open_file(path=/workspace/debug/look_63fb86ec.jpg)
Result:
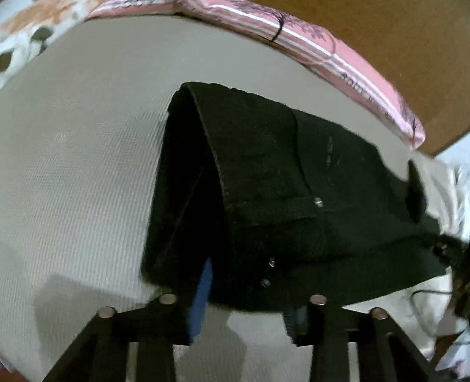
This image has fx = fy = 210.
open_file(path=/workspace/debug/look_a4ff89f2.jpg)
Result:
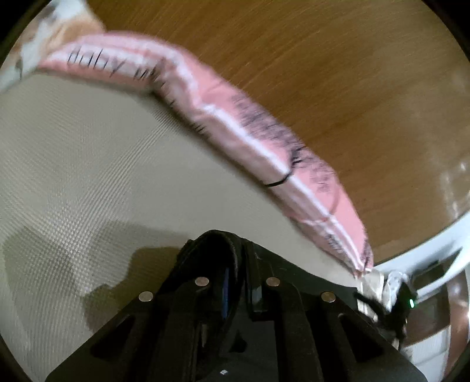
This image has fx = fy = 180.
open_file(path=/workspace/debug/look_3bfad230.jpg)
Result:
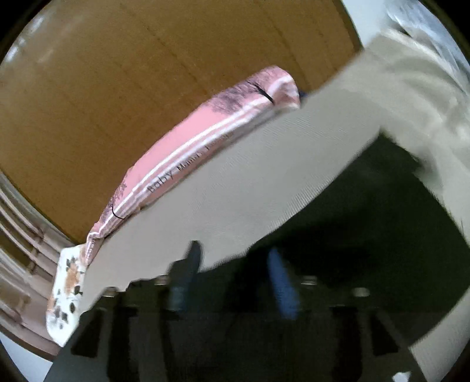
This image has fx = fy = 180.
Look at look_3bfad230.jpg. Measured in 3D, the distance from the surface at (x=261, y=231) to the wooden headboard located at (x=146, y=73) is 55.1 cm.
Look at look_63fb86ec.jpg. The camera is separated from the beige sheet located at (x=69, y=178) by 13.4 cm.
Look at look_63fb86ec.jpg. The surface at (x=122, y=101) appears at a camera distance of 18.7 cm.
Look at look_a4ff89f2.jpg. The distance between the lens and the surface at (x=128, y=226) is 12.9 cm.
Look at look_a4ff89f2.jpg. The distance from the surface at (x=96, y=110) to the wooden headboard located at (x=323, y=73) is 42.5 cm.
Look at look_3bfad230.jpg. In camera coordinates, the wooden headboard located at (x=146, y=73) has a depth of 40.9 cm.
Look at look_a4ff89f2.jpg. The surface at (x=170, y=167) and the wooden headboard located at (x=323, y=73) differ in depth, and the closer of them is the surface at (x=170, y=167).
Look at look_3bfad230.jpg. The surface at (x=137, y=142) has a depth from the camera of 56.8 cm.
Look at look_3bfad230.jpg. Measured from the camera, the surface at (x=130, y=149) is 58.0 cm away.
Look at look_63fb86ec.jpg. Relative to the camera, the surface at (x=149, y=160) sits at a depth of 17.0 cm.
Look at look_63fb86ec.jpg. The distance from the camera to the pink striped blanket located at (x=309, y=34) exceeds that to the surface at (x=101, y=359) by 33.2 cm.
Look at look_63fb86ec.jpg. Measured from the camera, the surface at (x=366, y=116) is 46.0 cm away.
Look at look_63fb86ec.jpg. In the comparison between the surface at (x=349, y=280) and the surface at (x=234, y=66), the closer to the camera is the surface at (x=349, y=280).
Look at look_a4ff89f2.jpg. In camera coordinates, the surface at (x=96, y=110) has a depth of 14.0 cm.
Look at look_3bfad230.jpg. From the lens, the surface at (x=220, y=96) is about 43.2 cm away.
